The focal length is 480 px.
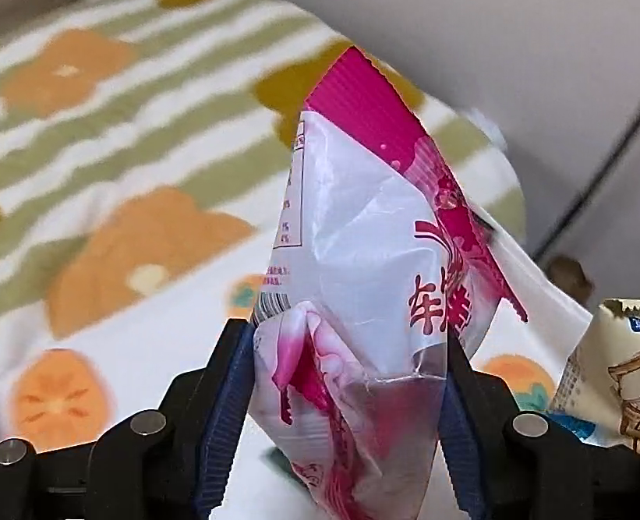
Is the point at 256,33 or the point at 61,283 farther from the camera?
the point at 256,33

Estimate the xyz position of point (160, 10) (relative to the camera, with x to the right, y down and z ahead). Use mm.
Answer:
(-358, -538, 909)

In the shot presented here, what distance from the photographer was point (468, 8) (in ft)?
2.419

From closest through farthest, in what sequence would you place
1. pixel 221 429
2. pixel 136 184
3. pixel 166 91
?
1. pixel 221 429
2. pixel 136 184
3. pixel 166 91

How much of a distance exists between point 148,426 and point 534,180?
0.889 meters

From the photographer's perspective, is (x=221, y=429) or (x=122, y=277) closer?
(x=221, y=429)

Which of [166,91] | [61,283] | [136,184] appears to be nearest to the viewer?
[61,283]

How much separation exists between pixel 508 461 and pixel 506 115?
2.779ft

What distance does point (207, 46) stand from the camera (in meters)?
0.829

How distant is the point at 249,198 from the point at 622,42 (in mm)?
598

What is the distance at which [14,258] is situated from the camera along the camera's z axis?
56.1 centimetres

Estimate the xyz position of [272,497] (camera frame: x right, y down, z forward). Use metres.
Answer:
(-0.031, 0.149, 0.273)

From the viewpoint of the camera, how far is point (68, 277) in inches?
22.02

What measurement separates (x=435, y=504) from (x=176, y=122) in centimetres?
65.7

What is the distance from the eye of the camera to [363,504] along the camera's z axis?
0.125 meters

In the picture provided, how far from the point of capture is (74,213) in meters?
0.617

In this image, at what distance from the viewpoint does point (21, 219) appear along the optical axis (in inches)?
23.64

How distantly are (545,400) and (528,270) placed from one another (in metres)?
0.098

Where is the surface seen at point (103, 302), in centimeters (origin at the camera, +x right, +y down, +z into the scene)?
(-26.7, 5.7, 54.9)

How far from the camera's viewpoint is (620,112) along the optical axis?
622mm

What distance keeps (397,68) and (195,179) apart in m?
0.539

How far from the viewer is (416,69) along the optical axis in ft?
2.994

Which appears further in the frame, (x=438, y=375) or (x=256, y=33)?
(x=256, y=33)
